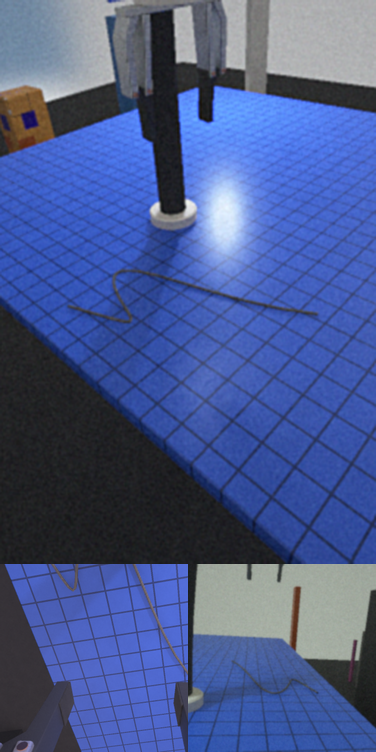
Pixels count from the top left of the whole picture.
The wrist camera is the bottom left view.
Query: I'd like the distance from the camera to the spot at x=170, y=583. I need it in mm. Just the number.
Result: 336
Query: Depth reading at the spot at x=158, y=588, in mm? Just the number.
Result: 343
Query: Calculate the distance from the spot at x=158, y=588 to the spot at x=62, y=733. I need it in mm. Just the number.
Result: 1668
